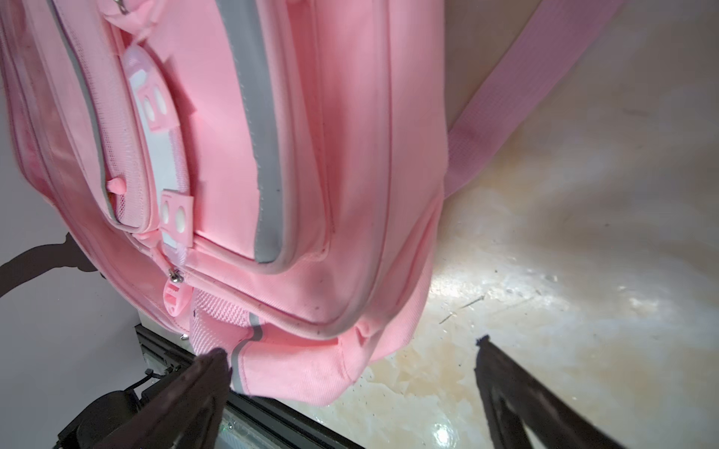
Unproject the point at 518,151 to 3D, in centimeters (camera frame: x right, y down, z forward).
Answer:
(8.2, -3.1, 12.4)

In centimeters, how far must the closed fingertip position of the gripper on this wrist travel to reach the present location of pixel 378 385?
14.1

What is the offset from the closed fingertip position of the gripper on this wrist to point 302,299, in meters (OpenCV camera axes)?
(-0.023, -0.016, 0.019)

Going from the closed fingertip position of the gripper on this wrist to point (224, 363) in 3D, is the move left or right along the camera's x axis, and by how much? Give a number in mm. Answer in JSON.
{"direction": "left", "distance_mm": 50}

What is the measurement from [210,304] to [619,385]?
0.751 feet

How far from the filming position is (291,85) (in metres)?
0.083

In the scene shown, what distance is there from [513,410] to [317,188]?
88mm

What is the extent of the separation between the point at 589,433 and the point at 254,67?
126mm

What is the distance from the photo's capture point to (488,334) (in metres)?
0.150

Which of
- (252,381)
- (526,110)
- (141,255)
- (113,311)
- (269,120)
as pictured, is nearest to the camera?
(269,120)

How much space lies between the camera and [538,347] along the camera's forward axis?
13.6cm

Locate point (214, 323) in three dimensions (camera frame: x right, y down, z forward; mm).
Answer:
(-91, 64, 165)

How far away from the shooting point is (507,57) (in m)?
0.119

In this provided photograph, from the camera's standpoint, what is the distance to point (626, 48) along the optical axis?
3.85 inches

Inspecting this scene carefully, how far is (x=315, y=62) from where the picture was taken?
3.51 inches

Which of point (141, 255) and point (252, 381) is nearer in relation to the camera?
point (252, 381)

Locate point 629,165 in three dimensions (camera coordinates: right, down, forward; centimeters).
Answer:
(11.5, -2.0, 10.4)

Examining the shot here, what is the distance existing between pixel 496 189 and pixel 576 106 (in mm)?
45

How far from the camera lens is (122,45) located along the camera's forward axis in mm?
161

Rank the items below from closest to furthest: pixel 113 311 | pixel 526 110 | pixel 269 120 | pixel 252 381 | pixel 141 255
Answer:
pixel 269 120
pixel 526 110
pixel 252 381
pixel 141 255
pixel 113 311

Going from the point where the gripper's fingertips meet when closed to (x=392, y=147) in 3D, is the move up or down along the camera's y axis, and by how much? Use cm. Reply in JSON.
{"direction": "up", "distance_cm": 7.2}

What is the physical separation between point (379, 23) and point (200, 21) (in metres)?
0.080

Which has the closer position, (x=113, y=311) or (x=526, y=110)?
(x=526, y=110)

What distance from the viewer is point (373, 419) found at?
0.220 m

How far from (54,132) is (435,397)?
16.67 inches

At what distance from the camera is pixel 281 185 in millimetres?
89

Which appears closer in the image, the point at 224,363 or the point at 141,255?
the point at 224,363
